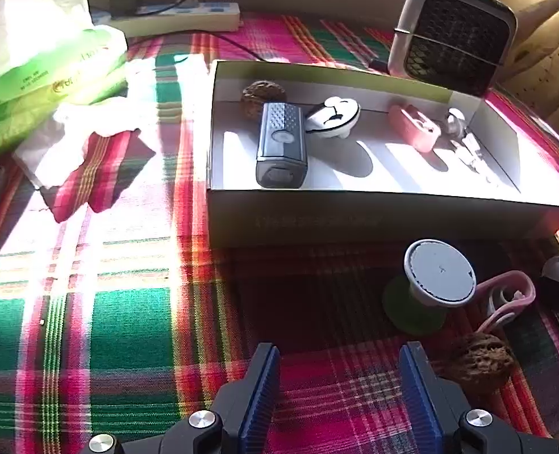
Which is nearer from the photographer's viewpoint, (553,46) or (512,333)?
(512,333)

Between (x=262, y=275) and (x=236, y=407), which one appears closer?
(x=236, y=407)

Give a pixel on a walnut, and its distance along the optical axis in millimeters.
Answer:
[481,362], 113 millimeters

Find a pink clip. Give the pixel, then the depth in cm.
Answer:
(507,299), 15.1 cm

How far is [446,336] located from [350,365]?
2.02 inches

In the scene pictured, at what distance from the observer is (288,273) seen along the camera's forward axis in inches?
6.29

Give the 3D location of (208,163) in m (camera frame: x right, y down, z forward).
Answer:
(-0.030, -0.027, 0.146)

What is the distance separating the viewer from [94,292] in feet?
0.462

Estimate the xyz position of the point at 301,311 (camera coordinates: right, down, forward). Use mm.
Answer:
(9, 36, 147)

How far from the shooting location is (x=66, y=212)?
17.0 cm

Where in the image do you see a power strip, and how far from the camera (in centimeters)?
[180, 15], 36.5 centimeters

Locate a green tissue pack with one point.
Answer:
(38, 69)

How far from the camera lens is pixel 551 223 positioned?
189mm

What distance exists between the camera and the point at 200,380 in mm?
122

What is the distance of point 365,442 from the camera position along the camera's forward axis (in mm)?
110

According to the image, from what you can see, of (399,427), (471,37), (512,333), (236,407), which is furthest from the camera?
(471,37)

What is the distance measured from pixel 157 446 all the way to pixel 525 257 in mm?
230

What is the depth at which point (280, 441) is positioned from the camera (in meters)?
0.109

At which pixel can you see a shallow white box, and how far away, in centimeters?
(384,217), 16.0 centimeters

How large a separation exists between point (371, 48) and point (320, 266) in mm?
391

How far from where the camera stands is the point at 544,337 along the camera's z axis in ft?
0.485
